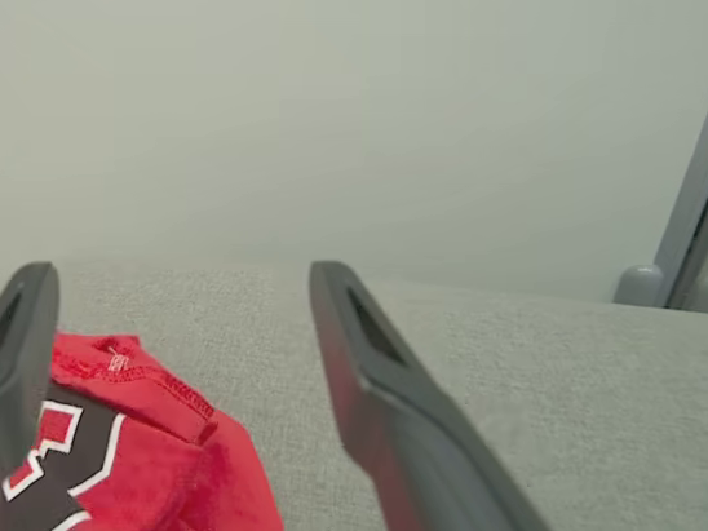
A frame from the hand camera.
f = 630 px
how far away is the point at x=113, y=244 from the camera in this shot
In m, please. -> 0.799m
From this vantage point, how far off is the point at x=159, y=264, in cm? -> 43.9cm
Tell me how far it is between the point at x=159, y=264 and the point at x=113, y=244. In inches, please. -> 15.9in
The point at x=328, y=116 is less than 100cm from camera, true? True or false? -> true
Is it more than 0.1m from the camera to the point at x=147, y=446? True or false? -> true
